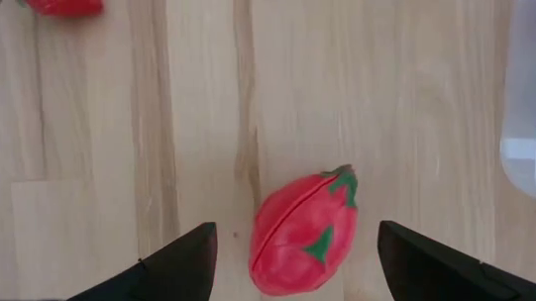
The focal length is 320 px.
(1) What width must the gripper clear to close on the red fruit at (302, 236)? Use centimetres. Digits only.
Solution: 4.7
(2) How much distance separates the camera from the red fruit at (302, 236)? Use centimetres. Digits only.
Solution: 14.1
